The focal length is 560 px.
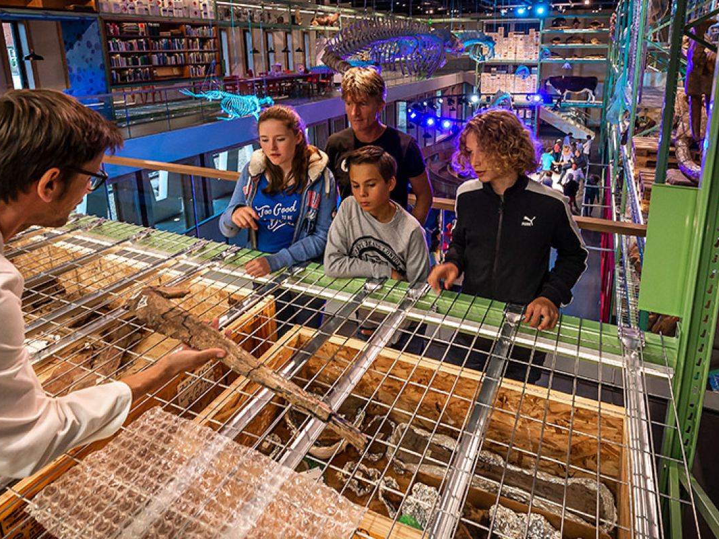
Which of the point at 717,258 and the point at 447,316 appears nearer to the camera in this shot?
the point at 717,258

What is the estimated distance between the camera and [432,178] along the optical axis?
16.5 meters

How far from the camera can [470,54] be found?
15.6 m

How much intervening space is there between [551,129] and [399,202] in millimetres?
23770

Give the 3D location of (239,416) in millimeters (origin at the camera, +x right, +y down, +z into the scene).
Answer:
(-246, 299, 1131)

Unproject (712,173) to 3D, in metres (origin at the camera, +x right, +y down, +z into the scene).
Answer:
(0.71, -0.19, 1.20)

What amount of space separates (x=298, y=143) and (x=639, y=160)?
393 centimetres

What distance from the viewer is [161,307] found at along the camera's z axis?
4.50 feet

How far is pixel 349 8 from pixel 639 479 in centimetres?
2363

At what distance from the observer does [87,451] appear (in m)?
1.32

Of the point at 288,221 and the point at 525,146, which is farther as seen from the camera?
the point at 288,221

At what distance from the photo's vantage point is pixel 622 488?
1.21m

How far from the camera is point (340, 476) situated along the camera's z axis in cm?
157

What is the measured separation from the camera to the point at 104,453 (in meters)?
1.02

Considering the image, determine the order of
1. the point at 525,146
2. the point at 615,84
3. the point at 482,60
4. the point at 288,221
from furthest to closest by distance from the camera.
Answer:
the point at 482,60 > the point at 615,84 > the point at 288,221 > the point at 525,146

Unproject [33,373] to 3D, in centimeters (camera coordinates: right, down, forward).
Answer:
(-50, 16, 83)

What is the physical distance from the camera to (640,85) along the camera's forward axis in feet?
18.6

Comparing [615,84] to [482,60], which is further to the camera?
[482,60]

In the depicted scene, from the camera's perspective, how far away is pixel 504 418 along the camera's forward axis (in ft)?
5.15

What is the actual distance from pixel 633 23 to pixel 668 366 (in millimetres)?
6756

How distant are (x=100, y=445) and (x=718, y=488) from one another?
1703 millimetres

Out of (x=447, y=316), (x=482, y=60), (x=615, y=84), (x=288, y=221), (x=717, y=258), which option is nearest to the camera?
(x=717, y=258)

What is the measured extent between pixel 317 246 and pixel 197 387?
2.33 ft
